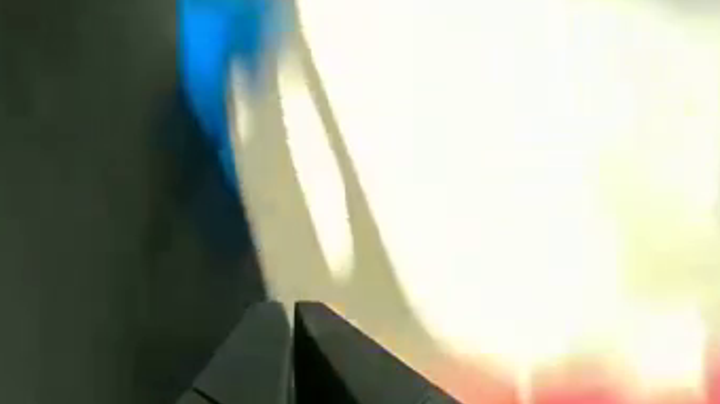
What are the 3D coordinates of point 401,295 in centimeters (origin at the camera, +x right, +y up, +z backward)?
(0.9, -2.3, -17.2)

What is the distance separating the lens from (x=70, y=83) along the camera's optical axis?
44.3 cm

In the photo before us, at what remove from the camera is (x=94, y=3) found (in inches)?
19.52

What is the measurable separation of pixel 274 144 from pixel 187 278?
0.205 metres

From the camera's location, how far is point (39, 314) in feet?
1.132

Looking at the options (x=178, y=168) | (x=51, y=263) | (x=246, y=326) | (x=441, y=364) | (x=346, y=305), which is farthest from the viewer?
(x=178, y=168)

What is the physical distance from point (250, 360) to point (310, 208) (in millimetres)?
125

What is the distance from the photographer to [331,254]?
0.644 feet

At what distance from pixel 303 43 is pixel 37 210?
24.9 cm

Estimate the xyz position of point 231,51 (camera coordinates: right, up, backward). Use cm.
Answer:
(-9.1, 10.6, -48.4)

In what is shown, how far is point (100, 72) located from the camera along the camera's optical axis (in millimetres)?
460

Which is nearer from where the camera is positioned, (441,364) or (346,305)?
(441,364)

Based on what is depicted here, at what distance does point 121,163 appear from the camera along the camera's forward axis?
0.426 meters

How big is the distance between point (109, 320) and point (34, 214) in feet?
0.256

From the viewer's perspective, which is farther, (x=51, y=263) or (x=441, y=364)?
(x=51, y=263)

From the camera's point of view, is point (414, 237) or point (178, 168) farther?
point (178, 168)

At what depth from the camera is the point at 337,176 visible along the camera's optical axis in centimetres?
19.1

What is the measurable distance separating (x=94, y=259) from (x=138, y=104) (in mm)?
129

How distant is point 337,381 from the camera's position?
77 millimetres

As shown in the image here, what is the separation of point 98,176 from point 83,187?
13 millimetres

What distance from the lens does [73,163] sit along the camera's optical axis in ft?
1.339

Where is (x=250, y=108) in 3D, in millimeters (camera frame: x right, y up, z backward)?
(-39, 33, -242)

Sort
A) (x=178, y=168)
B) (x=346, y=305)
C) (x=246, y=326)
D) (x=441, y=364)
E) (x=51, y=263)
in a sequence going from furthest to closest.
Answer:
(x=178, y=168), (x=51, y=263), (x=346, y=305), (x=441, y=364), (x=246, y=326)
